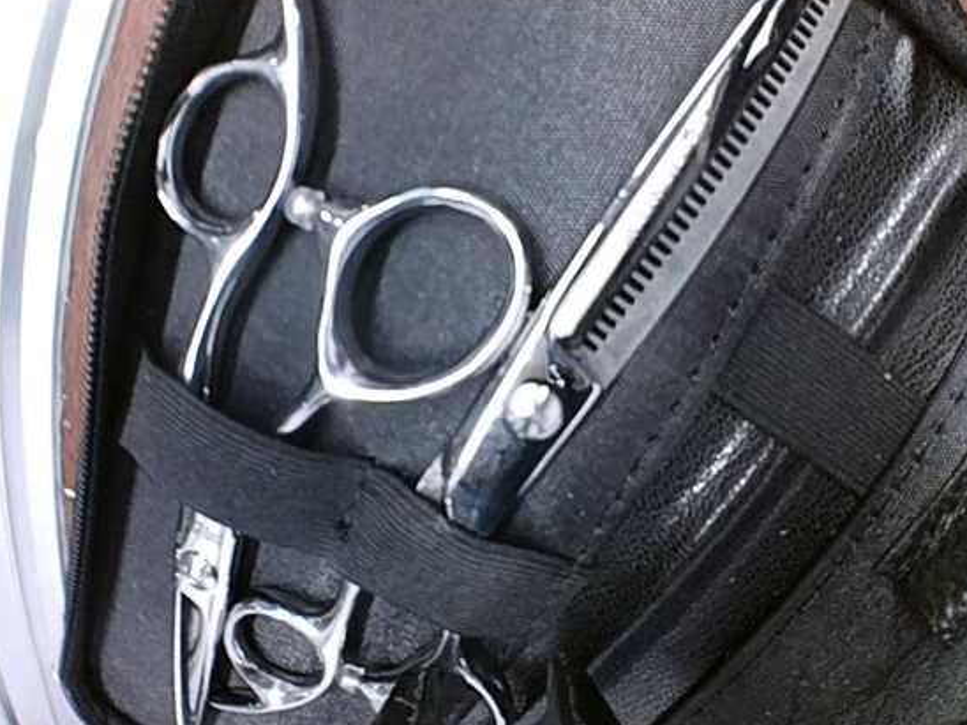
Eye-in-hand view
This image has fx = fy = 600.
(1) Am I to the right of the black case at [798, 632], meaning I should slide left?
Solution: No
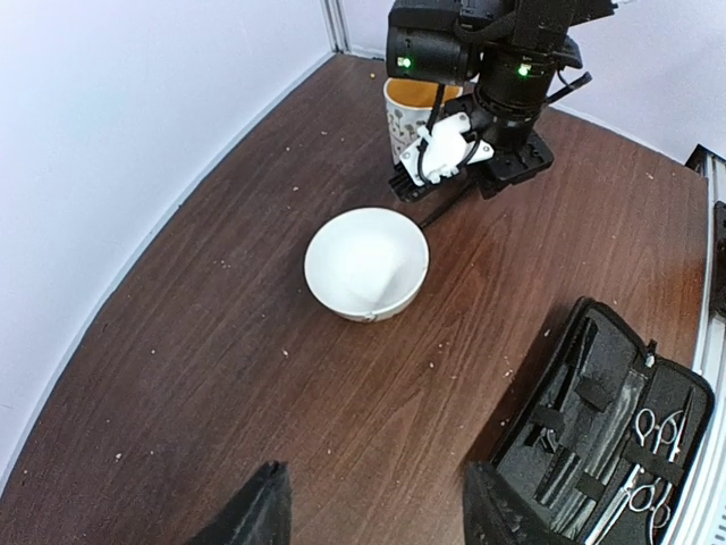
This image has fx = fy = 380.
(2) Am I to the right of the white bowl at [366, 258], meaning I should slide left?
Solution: Yes
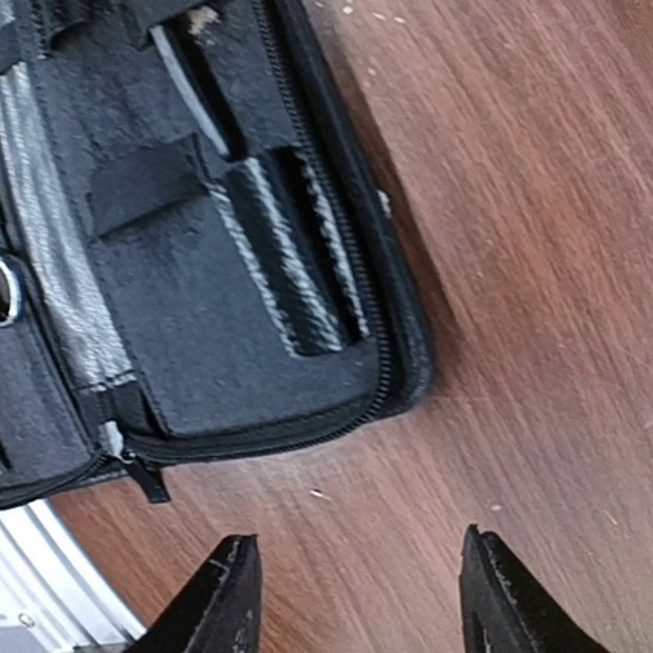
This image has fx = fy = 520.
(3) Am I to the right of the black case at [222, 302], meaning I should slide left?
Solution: Yes
